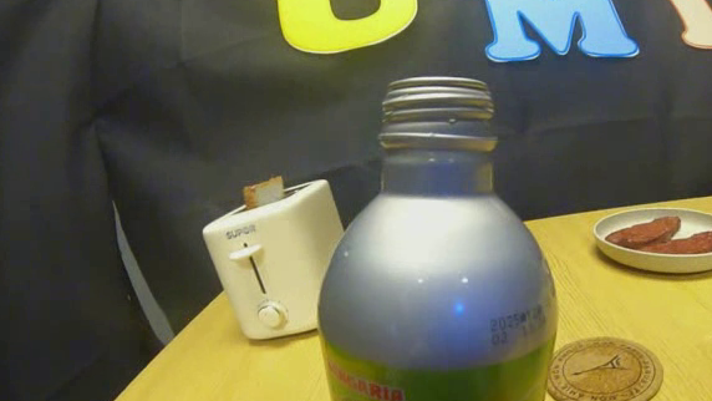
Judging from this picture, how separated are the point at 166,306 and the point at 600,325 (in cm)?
90.8

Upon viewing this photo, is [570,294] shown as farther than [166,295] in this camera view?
No

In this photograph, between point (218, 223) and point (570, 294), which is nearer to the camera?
point (570, 294)

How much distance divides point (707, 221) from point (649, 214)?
92 mm

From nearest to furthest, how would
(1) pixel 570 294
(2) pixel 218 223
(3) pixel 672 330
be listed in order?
(3) pixel 672 330 < (1) pixel 570 294 < (2) pixel 218 223

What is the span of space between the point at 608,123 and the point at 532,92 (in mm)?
168

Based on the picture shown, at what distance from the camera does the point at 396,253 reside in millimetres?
86

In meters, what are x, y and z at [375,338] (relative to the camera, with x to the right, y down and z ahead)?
(0.004, 0.033, 0.081)

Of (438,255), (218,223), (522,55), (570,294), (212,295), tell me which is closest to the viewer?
(438,255)

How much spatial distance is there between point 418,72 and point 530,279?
72.9 cm

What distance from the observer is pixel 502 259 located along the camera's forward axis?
0.273 ft

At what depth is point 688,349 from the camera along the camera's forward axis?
0.213 m

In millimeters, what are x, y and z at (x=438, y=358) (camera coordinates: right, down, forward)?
(16, 36, 75)

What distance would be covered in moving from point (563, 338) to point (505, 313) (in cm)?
27.3

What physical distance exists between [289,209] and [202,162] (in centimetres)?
47.9

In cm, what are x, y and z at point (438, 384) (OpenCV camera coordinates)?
(1.7, 4.4, 7.6)

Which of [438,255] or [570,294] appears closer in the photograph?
[438,255]

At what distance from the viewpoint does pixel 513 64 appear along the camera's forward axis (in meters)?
0.715

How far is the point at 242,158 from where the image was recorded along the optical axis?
803mm

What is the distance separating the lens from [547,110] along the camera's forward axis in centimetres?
71.2

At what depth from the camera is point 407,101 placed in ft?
0.311

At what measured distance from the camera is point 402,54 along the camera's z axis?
743mm

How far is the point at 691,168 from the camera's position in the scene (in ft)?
2.201
